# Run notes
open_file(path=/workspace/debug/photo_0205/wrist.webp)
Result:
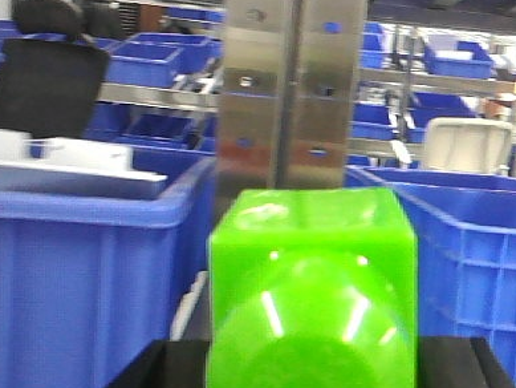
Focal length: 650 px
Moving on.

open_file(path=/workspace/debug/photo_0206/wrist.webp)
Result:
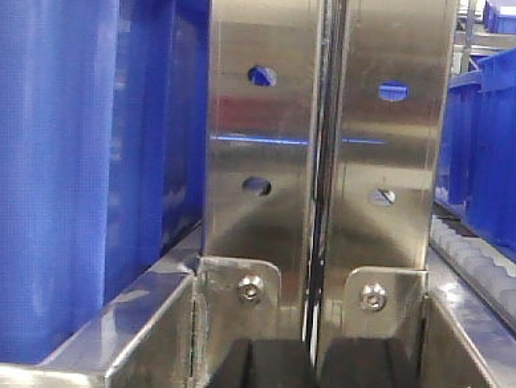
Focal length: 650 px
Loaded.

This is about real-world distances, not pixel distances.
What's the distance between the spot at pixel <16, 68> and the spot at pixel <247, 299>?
roughly 132 mm

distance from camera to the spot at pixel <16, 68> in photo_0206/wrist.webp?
roughly 222 mm

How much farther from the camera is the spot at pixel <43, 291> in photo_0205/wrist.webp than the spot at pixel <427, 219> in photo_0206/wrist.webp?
161 mm

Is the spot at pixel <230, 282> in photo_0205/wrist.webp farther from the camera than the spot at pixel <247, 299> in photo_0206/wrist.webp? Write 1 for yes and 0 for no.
0

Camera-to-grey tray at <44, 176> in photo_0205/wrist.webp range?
roughly 476 mm

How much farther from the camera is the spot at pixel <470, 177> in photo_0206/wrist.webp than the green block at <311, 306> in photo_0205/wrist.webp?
575 mm

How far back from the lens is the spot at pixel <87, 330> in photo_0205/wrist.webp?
roughly 460 mm

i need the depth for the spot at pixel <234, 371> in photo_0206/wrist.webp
roughly 98 mm

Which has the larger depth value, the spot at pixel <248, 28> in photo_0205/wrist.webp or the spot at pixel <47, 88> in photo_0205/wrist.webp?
the spot at pixel <47, 88> in photo_0205/wrist.webp

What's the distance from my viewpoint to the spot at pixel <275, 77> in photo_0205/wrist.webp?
roughly 527 mm

